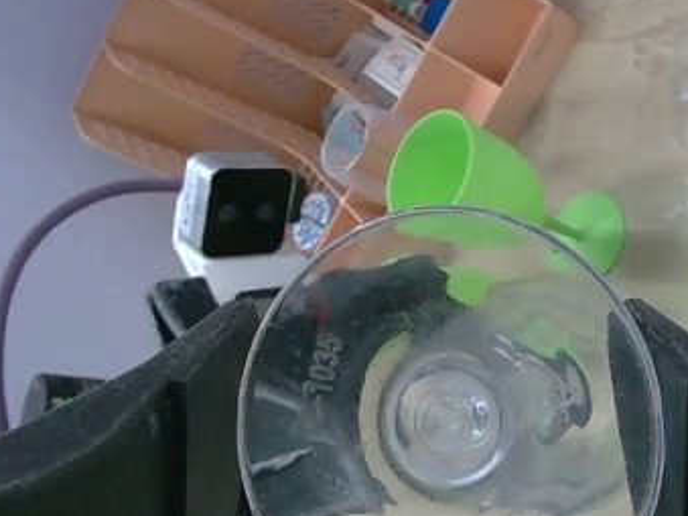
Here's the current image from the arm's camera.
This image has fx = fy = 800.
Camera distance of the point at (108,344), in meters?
0.906 m
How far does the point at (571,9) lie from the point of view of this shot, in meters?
0.684 m
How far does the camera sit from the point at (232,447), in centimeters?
12.7 cm
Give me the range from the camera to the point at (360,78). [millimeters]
853 mm
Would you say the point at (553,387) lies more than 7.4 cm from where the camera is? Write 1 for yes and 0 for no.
1
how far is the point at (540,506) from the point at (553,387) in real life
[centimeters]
2.0 cm
